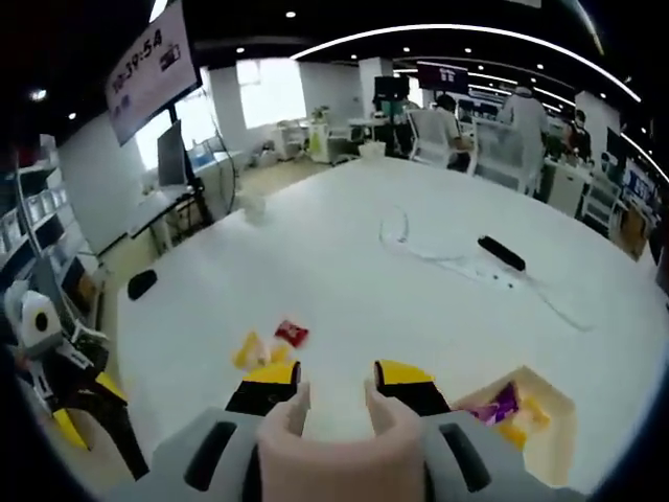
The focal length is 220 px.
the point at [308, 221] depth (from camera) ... 21 inches.
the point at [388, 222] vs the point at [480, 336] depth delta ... 10 inches.
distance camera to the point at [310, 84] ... 168 inches.
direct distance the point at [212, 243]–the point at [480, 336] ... 23 inches.
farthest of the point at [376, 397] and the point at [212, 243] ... The point at [212, 243].
